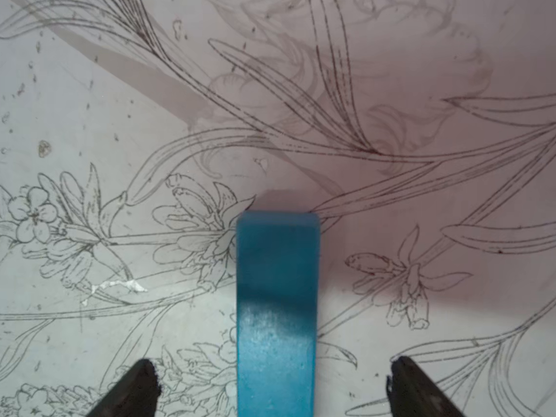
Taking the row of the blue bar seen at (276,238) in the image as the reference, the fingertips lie below it.
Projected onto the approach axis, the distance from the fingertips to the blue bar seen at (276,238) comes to 33mm.
